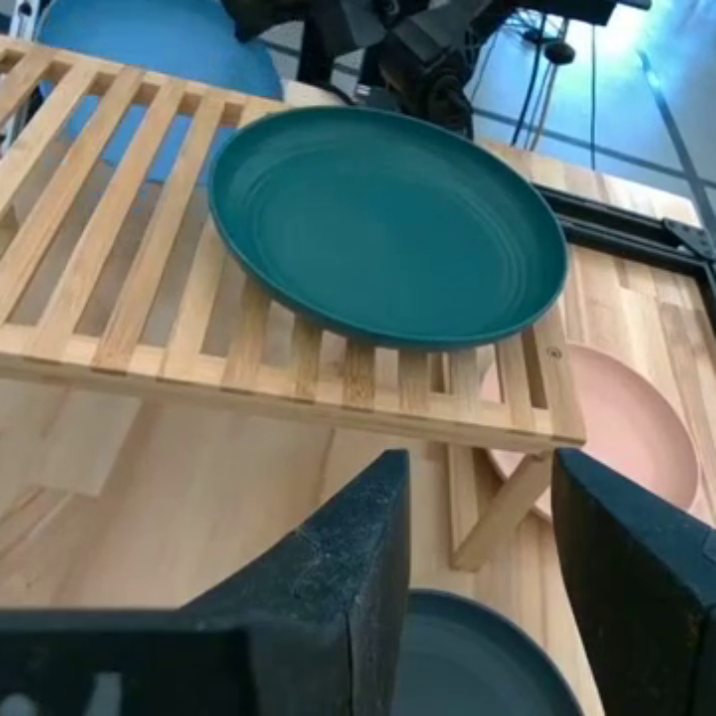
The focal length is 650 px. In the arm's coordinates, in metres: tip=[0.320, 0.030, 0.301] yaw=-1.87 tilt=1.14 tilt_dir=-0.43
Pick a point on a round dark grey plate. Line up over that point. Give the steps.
Round dark grey plate: pixel (474, 669)
Spot straight below the gripper: below the picture
Error right in the picture ≈ 0.104 m
Error up in the picture ≈ 0.073 m
Picture right, in the arm's axes = (cos(yaw), sin(yaw)) = (cos(-1.87), sin(-1.87)) = (-0.295, -0.956)
Picture up, in the arm's axes = (-sin(yaw), cos(yaw)) = (0.956, -0.295)
Move = error right · picture right + error up · picture up = 0.104 · (-0.295, -0.956) + 0.073 · (0.956, -0.295) = (0.039, -0.121) m
New position = tip + move = (0.320, 0.030) + (0.039, -0.121) = (0.359, -0.091) m
Distance to move = √(0.039² + (-0.121)²) = 0.127 m
Lined up already (within 0.02 m)? 0.127 ≥ 0.02, so no
